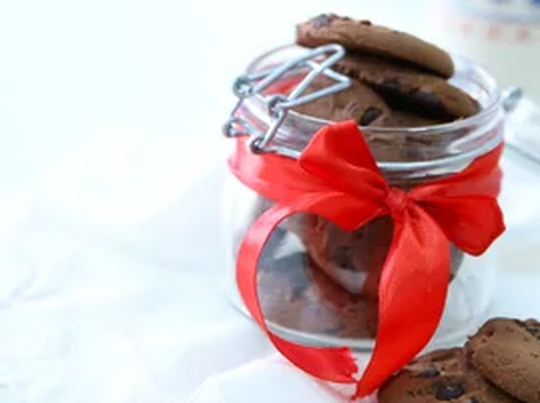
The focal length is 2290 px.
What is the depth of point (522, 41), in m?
1.00
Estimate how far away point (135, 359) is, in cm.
81.5
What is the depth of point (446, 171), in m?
0.82
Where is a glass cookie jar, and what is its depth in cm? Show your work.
Location: (336, 255)
Opposite edges: (320, 343), (340, 51)
Apparent span = sqrt((340 - 320)^2 + (343 - 51)^2) = 293 px
True span: about 10.5 cm
Depth = focal length * true span / apparent span = 2290 * 10.5 / 293 = 82.1 cm
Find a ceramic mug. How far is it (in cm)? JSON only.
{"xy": [516, 1], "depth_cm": 99.0}
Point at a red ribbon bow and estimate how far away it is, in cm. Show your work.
Location: (354, 205)
Opposite edges: (231, 157), (448, 283)
Apparent span = sqrt((448 - 231)^2 + (283 - 157)^2) = 251 px
True span: about 8.7 cm
Depth = focal length * true span / apparent span = 2290 * 8.7 / 251 = 79.4 cm
